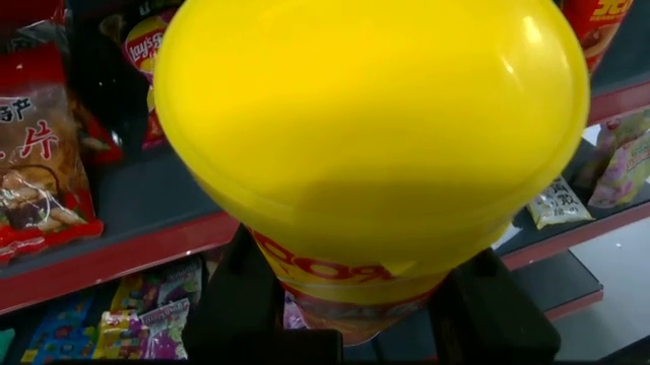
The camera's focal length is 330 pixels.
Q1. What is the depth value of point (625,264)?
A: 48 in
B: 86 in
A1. A: 48 in

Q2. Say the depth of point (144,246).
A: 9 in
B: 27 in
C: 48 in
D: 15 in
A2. D: 15 in

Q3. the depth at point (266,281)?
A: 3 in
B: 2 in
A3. A: 3 in

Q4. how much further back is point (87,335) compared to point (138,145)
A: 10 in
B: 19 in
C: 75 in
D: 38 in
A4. A: 10 in

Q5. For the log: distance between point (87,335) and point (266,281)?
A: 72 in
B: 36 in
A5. B: 36 in

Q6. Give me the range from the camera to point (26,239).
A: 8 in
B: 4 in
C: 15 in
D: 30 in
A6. C: 15 in

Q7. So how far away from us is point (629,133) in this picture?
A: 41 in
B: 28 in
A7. B: 28 in

